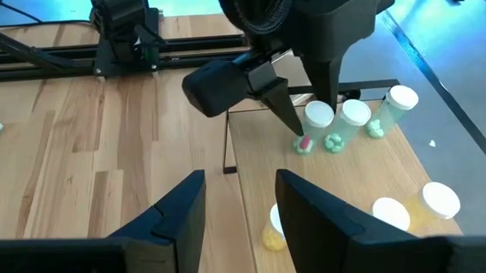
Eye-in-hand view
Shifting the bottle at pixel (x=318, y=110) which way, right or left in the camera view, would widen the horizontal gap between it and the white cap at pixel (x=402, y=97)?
left
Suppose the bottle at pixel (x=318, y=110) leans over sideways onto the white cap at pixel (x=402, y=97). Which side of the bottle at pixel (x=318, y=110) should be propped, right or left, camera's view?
right
